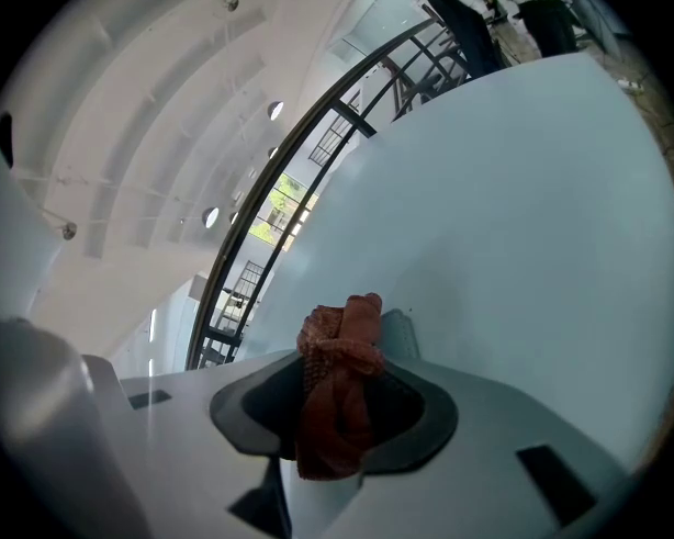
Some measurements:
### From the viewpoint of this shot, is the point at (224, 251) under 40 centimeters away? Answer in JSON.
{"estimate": false}

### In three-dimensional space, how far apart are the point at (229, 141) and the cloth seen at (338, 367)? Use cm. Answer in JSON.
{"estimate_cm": 613.5}

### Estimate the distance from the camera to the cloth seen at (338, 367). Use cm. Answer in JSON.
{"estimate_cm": 8.0}

